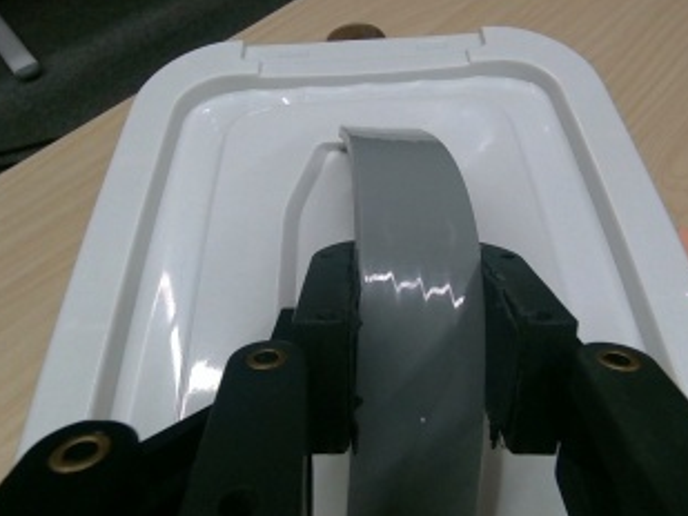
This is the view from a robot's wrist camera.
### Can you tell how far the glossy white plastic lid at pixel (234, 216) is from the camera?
Close to 19.7 cm.

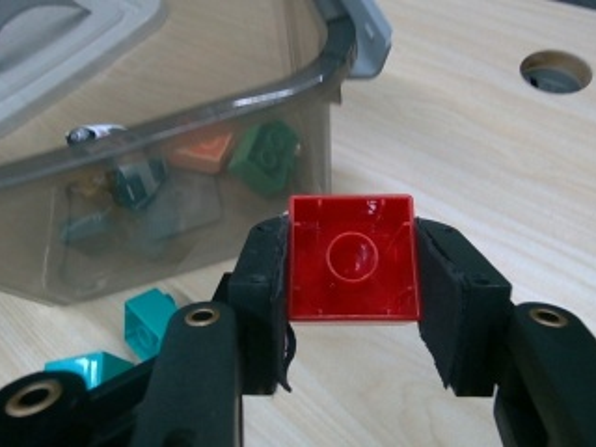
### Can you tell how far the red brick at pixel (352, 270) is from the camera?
Close to 10.4 cm.

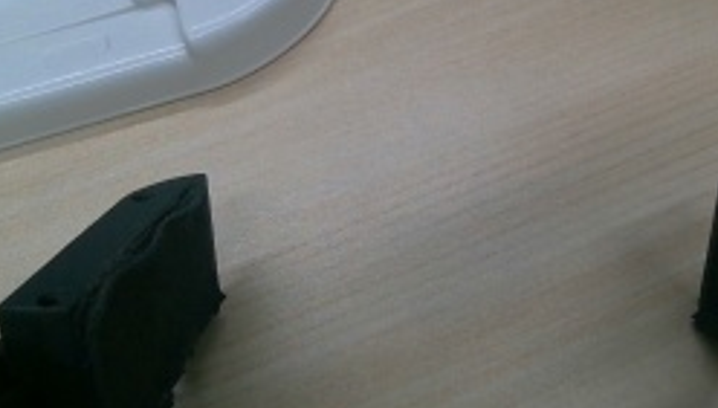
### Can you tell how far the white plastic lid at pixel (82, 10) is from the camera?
Close to 12.7 cm.

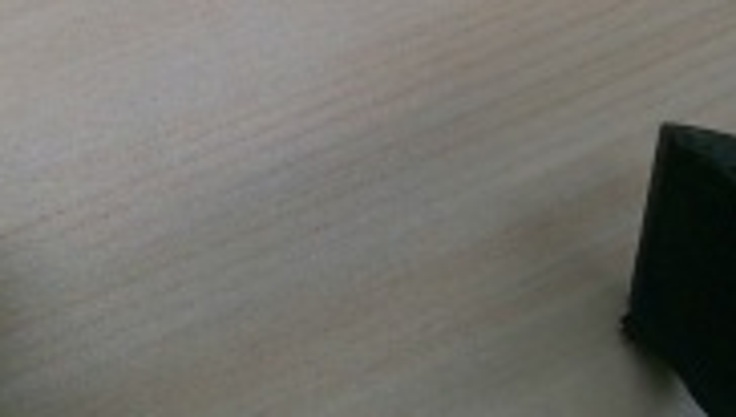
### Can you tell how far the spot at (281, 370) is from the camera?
Close to 10.5 cm.

